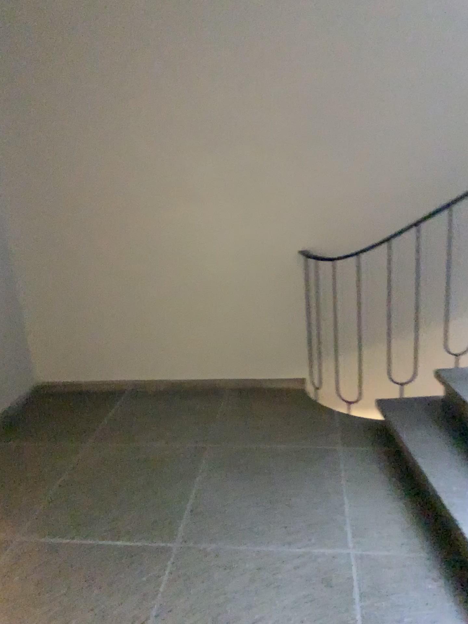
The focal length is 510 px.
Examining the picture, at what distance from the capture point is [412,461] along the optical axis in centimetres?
223

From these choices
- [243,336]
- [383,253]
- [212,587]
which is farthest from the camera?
[243,336]

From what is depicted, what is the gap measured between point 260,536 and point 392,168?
2.04m

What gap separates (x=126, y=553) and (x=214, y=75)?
95.7 inches

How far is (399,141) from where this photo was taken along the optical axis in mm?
2844

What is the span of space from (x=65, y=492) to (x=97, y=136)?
6.50 feet

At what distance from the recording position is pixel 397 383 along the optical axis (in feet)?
10.4

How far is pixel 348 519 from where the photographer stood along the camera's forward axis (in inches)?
82.0

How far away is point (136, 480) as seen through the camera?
8.05 ft

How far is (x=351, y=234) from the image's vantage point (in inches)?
119

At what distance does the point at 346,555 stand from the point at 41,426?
1931 millimetres

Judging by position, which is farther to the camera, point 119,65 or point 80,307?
point 80,307

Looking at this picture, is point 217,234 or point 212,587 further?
point 217,234

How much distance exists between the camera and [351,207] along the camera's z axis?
9.76 feet

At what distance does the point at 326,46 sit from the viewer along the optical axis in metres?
2.76

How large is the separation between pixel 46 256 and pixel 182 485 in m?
1.76

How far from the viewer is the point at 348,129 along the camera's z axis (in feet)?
9.37

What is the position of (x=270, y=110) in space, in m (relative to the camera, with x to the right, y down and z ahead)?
(0.21, -1.10, 2.89)

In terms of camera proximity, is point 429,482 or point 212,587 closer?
point 212,587

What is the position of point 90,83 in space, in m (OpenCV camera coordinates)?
(-0.82, -1.28, 2.96)

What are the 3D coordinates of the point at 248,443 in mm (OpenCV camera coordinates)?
(83, 729, 2709)

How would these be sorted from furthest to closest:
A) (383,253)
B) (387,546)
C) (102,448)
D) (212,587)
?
(383,253)
(102,448)
(387,546)
(212,587)

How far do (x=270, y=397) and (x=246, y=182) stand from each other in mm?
1326
